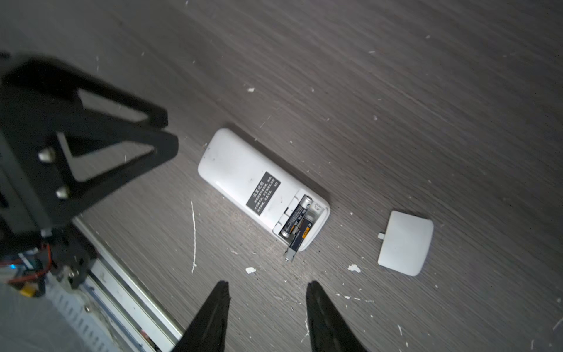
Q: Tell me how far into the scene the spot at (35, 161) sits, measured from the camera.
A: The depth is 9.4 centimeters.
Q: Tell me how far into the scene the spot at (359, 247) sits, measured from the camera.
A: The depth is 18.5 centimeters.
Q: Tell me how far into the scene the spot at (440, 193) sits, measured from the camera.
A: The depth is 16.7 centimeters.
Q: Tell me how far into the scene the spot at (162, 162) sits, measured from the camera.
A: The depth is 13.7 centimeters.
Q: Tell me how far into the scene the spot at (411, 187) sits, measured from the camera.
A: The depth is 17.3 centimeters.
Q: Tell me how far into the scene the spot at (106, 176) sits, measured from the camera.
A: The depth is 12.2 centimeters.
